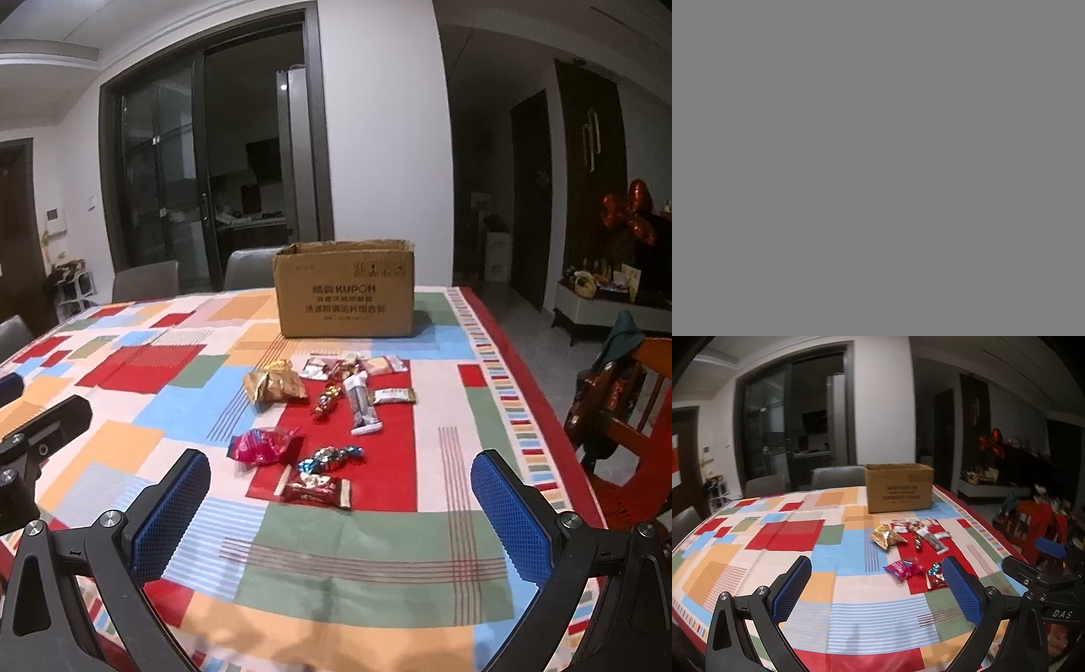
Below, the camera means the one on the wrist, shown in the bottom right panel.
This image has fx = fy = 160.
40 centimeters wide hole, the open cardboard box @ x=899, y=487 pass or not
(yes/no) Yes.
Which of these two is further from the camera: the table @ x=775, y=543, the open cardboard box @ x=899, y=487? The more distant is the open cardboard box.
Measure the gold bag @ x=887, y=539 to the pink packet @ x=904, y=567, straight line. Best guess: 9 centimeters.
